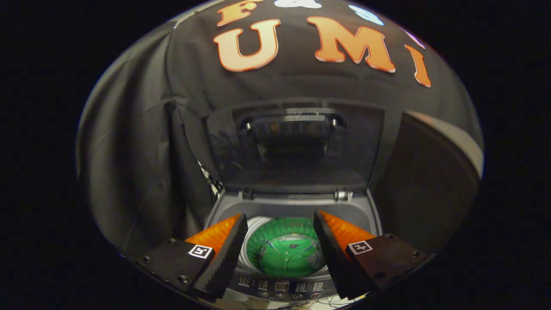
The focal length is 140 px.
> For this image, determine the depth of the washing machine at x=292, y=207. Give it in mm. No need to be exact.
299 mm
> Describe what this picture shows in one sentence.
A fisheye view shows a gripper with two orange fingers in front of an open-lidded machine with something green inside, with colourful letters including U, M and I on a dark cloth behind it.
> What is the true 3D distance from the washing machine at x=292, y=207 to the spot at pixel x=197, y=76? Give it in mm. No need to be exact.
759 mm
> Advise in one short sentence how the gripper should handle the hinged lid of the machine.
Hold the lid by its free edge and lower it gently so it doesn't slam.
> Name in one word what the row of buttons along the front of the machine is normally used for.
Control
